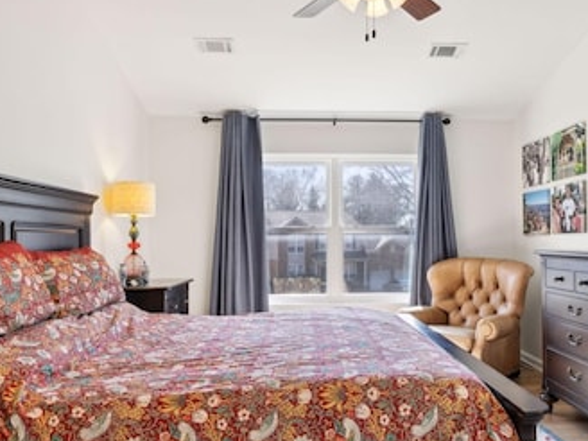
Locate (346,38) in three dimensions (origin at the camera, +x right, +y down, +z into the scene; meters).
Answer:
(0.40, -1.32, 3.91)

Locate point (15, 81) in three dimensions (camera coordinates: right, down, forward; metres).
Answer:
(-1.34, -0.67, 2.72)

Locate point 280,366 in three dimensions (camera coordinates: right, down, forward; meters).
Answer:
(-0.04, 0.48, 1.74)

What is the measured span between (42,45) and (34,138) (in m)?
0.51

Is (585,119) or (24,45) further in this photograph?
(585,119)

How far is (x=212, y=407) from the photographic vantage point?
4.88 feet

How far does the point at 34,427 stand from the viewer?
146 cm

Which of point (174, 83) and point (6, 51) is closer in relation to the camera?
point (6, 51)

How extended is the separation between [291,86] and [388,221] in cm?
159

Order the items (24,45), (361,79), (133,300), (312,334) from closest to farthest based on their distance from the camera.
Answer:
(312,334) → (24,45) → (133,300) → (361,79)

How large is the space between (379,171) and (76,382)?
396 cm

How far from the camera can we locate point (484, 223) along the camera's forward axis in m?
4.94

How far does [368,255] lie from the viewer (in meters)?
5.14

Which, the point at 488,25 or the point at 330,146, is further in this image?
the point at 330,146

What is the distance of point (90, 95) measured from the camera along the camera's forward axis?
364cm

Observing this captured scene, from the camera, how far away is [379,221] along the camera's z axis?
5151 mm

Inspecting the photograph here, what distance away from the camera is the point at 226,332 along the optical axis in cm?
246

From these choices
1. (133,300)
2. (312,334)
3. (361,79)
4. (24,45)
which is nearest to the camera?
(312,334)

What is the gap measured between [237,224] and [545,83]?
9.52ft

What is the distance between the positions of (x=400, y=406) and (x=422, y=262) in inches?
134

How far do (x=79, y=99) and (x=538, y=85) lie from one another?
11.8ft

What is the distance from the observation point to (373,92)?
459 cm

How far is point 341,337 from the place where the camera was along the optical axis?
2210 mm
